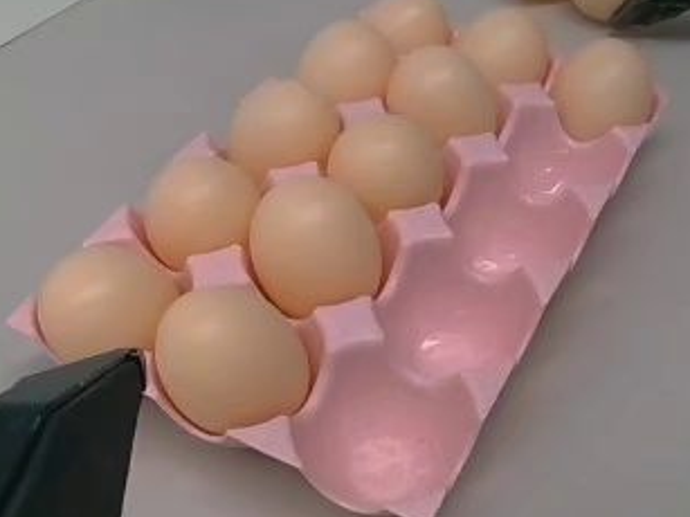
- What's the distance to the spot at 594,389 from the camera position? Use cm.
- The spot at 594,389 sits about 26.7 cm away.
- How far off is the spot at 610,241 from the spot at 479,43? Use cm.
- Looks like 9.2 cm.
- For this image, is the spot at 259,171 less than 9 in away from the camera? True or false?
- False
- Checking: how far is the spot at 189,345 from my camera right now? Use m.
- About 0.225 m from the camera.
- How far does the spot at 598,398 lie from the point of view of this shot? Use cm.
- I'd estimate 26.4 cm.
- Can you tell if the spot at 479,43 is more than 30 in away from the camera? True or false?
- False
